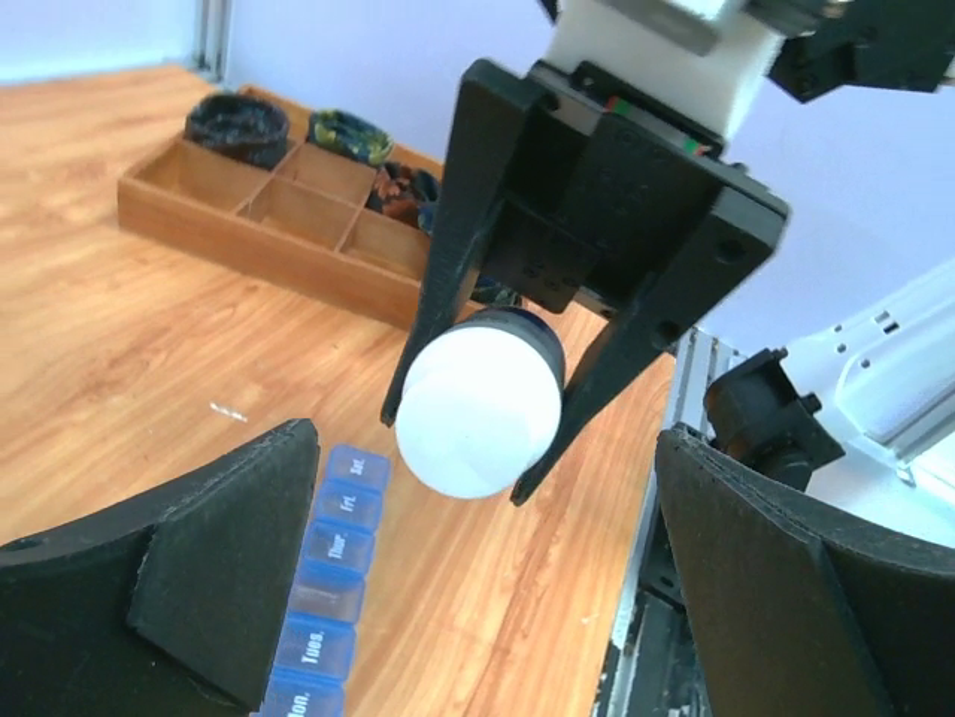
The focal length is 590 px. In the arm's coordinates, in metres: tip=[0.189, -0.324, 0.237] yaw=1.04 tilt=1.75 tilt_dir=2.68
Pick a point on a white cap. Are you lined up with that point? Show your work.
White cap: at (479, 411)
Spot straight below the gripper: (468, 465)
Gap right in the picture ~ -0.002 m
Gap up in the picture ~ 0.007 m
Picture right, in the arm's axes = (cos(yaw), sin(yaw)) = (cos(1.04), sin(1.04)) = (0.506, 0.862)
Picture up, in the arm's axes = (-sin(yaw), cos(yaw)) = (-0.862, 0.506)
Move = gap right * picture right + gap up * picture up = -0.002 * (0.506, 0.862) + 0.007 * (-0.862, 0.506) = (-0.007, 0.002) m
New position = tip + move = (0.189, -0.324) + (-0.007, 0.002) = (0.182, -0.322) m
Distance to move = sqrt((-0.007)**2 + 0.002**2) = 0.007 m
Lined up (within 0.02 m)? 0.007 < 0.02, so yes
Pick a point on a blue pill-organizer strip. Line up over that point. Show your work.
Blue pill-organizer strip: at (326, 598)
Spot straight below the gripper: (468, 465)
Gap right in the picture ~ -0.018 m
Gap up in the picture ~ 0.056 m, after correcting for the viewing angle (in raw pixels, the point is below the landing spot)
Picture right, in the arm's axes = (cos(yaw), sin(yaw)) = (cos(1.04), sin(1.04)) = (0.506, 0.862)
Picture up, in the arm's axes = (-sin(yaw), cos(yaw)) = (-0.862, 0.506)
Move = gap right * picture right + gap up * picture up = -0.018 * (0.506, 0.862) + 0.056 * (-0.862, 0.506) = (-0.057, 0.013) m
New position = tip + move = (0.189, -0.324) + (-0.057, 0.013) = (0.132, -0.311) m
Distance to move = sqrt((-0.057)**2 + 0.013**2) = 0.058 m
Already lined up (within 0.02 m)? 0.058 >= 0.02, so no
